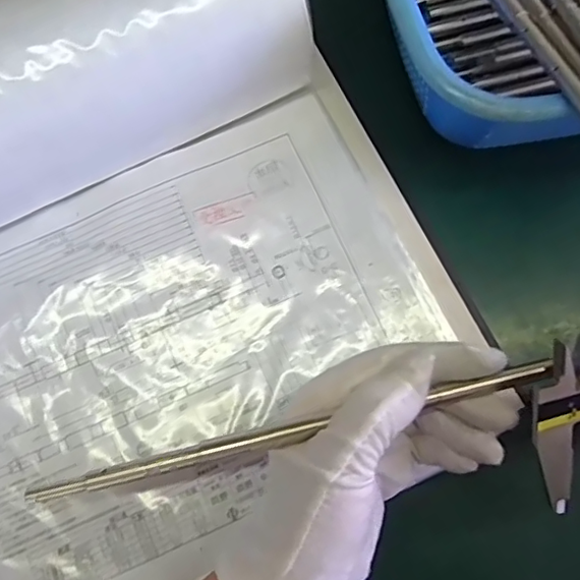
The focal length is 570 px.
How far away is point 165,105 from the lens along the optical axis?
0.952 ft

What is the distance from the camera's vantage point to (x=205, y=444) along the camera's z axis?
8.83 inches

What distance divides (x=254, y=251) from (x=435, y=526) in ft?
0.53

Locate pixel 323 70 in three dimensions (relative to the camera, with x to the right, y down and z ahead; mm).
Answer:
(19, -128, 336)

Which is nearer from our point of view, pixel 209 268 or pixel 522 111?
pixel 522 111

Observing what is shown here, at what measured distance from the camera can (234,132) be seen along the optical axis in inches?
12.77

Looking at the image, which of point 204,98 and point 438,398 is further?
point 204,98

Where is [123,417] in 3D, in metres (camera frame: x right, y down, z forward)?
(-0.085, 0.065, 0.291)

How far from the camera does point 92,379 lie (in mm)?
295

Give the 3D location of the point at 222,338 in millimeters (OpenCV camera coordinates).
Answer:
(-35, 25, 298)

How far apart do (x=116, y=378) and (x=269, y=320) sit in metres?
0.09

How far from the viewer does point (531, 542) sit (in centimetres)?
26.8

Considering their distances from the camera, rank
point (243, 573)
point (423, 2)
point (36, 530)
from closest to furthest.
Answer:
1. point (243, 573)
2. point (36, 530)
3. point (423, 2)

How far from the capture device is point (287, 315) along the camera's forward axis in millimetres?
300

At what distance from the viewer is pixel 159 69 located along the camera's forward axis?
27.6 cm

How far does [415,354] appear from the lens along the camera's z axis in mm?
227

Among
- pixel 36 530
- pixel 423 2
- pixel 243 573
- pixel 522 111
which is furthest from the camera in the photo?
pixel 423 2

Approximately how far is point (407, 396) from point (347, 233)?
4.61 inches

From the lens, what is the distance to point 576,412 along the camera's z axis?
218mm

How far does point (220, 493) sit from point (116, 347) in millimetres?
92

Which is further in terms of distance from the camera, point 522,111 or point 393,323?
point 393,323

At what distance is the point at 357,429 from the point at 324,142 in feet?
0.58

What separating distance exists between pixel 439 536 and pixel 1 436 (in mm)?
223
